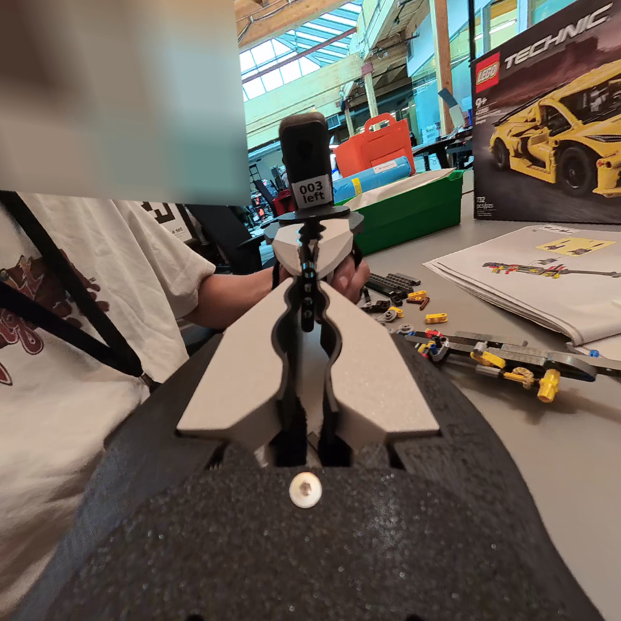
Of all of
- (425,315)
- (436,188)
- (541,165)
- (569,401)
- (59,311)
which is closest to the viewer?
(569,401)

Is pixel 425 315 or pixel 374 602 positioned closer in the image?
pixel 374 602

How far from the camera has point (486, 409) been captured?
197 millimetres

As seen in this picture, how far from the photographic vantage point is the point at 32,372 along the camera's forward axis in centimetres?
20.5

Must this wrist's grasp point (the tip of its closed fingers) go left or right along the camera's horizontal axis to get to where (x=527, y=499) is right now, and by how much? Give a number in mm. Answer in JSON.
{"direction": "right", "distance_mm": 44}

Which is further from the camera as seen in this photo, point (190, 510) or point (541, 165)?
point (541, 165)

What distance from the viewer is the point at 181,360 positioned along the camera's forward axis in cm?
33.9

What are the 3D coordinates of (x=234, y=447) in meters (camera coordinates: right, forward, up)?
(-0.017, 0.060, -0.031)

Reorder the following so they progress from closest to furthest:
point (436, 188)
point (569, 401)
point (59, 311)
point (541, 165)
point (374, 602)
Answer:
1. point (374, 602)
2. point (569, 401)
3. point (59, 311)
4. point (541, 165)
5. point (436, 188)

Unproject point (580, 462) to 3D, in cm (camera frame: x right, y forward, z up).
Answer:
(15.7, 15.2, -8.8)

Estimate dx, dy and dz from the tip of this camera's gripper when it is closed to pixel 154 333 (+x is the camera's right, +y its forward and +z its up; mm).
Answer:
(-194, 173, -44)

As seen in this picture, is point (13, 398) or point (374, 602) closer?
point (374, 602)

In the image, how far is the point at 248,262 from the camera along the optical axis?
1.41 m

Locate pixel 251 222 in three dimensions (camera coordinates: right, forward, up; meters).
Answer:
(-1.122, 4.925, 1.672)

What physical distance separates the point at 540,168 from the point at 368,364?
52.2 centimetres

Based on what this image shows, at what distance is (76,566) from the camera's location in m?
0.04

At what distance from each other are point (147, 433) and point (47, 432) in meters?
0.21

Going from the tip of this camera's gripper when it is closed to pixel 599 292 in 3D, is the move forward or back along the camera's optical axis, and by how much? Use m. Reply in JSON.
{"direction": "forward", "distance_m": 0.092}

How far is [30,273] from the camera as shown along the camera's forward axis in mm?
229

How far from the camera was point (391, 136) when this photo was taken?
1284 mm

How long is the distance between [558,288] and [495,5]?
7265mm

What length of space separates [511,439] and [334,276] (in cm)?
16.4

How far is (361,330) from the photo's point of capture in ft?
0.32

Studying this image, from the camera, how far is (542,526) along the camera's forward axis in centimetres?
4.8

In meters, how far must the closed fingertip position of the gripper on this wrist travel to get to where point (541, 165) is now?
0.48

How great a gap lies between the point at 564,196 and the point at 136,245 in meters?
0.62

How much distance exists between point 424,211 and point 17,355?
61.4 cm
